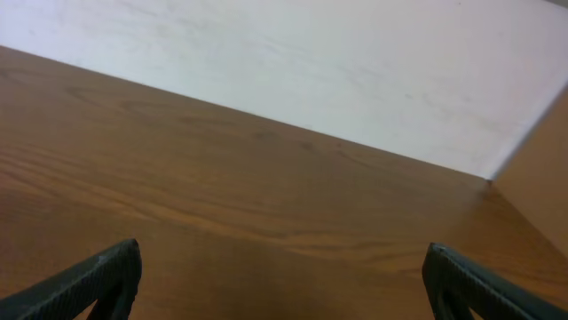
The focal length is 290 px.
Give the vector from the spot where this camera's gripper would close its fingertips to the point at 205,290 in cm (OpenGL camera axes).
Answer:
(-6.8, -8.3, -16.2)

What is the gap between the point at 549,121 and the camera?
58.5 cm

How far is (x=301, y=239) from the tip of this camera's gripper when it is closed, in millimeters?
258

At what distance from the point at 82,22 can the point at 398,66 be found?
60.5cm

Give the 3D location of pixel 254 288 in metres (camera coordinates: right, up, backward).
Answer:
(-0.026, -0.123, -0.273)

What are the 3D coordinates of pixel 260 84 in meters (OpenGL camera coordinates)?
(-0.042, 0.151, -0.582)

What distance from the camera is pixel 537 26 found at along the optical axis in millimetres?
531

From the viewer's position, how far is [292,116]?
2.024 feet

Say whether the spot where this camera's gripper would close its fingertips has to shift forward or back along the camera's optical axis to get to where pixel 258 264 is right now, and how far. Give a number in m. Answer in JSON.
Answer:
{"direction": "forward", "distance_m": 0.203}

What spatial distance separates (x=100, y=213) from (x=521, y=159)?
0.782 meters

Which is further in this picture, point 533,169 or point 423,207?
point 533,169

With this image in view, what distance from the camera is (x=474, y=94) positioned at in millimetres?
591

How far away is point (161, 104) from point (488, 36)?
2.060ft

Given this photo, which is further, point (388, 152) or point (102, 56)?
point (388, 152)

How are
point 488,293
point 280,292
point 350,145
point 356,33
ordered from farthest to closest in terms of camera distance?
point 350,145
point 356,33
point 280,292
point 488,293

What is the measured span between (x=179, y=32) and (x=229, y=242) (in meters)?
0.416

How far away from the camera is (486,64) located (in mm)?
562

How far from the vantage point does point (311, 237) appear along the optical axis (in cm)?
35.2

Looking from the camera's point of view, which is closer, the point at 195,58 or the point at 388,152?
the point at 195,58

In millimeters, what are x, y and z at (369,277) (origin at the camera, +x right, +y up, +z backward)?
(100, -135, -325)

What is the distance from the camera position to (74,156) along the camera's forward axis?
0.352 m

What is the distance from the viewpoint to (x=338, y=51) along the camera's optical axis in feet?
1.805

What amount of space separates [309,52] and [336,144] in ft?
0.627

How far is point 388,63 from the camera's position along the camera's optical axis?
0.562m

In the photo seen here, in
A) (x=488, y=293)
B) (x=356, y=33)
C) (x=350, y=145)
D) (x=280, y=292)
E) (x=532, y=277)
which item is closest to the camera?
(x=488, y=293)

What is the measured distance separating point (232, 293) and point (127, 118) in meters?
0.340

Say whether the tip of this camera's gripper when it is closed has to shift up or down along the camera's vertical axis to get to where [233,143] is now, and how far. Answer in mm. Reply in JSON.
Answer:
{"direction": "up", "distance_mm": 61}
